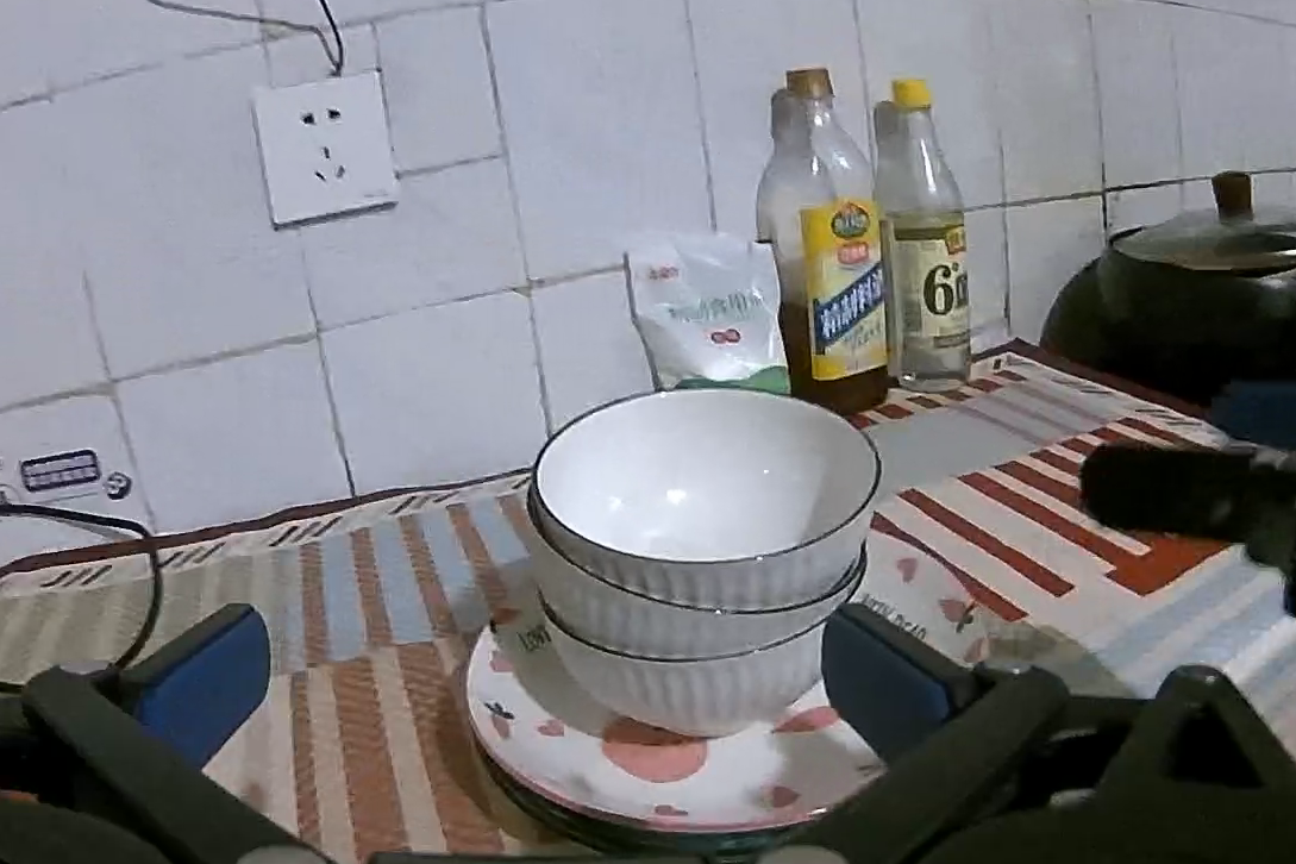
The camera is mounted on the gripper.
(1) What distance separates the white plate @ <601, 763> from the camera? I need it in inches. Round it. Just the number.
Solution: 12
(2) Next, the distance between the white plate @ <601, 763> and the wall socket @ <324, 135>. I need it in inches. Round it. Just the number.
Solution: 17
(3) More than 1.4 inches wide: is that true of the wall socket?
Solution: Yes
